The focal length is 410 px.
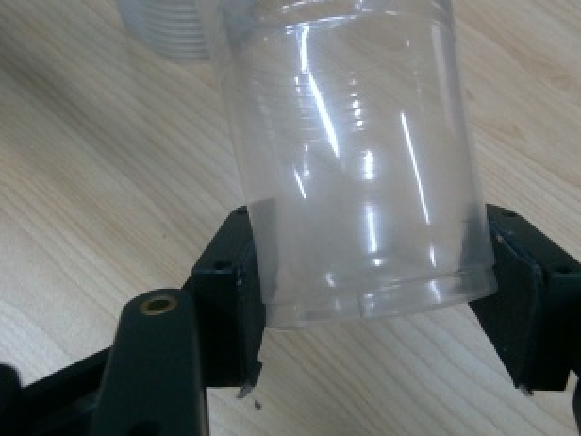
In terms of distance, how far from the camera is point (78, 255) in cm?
18.1

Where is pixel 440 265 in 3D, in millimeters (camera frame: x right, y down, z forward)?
(28, 9, 74)

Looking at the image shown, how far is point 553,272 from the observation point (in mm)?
66

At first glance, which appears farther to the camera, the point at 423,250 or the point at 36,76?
the point at 36,76

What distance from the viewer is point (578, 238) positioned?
0.205 meters

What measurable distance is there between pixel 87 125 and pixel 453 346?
199 mm

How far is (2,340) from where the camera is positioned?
0.546 ft

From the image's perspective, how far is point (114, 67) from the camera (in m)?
0.217

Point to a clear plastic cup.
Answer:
(355,159)

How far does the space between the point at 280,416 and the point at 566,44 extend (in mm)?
291

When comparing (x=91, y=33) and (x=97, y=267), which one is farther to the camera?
(x=91, y=33)

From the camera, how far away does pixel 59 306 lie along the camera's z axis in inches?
6.79

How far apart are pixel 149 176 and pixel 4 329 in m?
0.082

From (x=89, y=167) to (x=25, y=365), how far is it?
85 mm

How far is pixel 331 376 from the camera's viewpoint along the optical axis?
170mm

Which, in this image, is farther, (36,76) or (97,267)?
(36,76)

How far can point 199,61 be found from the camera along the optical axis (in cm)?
22.1

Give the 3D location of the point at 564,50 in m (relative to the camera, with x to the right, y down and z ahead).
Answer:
(0.185, -0.113, 0.257)
